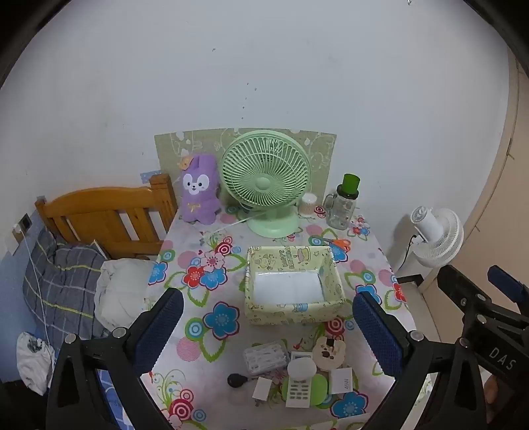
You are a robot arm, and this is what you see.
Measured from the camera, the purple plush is 60.9 centimeters away.
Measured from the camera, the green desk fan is 41.8 centimeters away.
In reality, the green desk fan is 21.3 centimeters wide.
